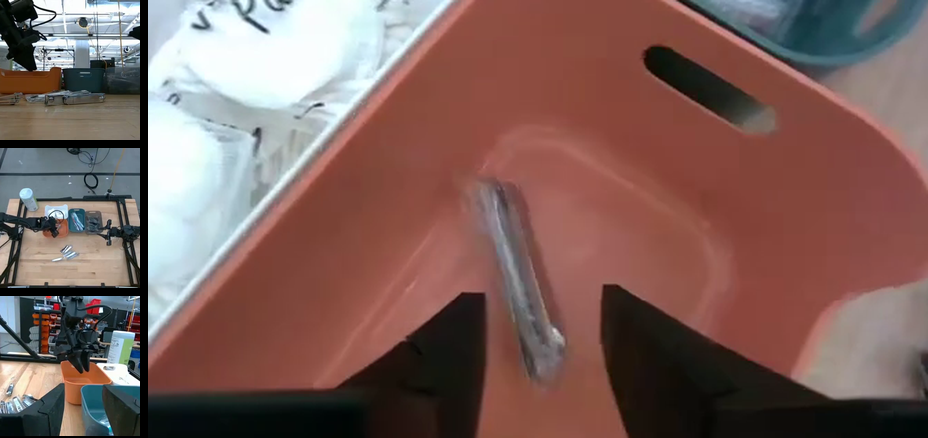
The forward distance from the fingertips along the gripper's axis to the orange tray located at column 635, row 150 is 3.4 inches.
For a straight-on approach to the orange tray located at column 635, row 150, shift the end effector 1.8 inches right and 0.8 inches up.
